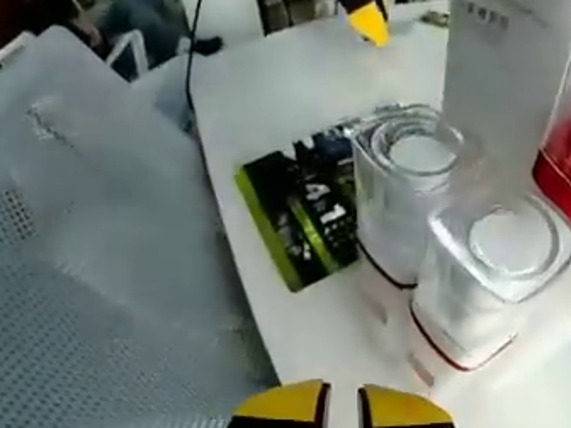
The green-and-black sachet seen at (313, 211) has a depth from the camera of 22.7 centimeters.
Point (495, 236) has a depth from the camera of 6.2 centimeters.
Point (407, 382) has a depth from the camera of 15.1 centimeters.
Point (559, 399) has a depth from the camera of 12.0 centimeters.
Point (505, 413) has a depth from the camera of 12.7 centimeters.
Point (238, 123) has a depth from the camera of 31.3 centimeters.
